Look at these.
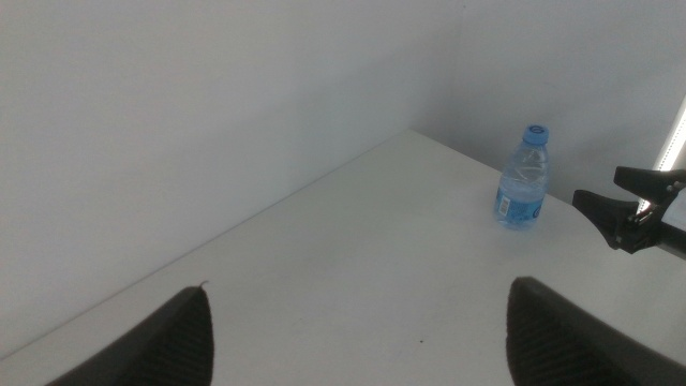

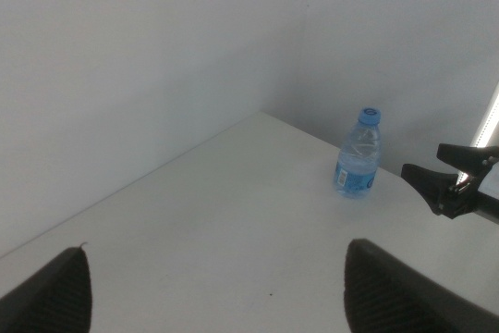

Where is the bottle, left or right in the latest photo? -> right
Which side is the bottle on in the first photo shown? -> right
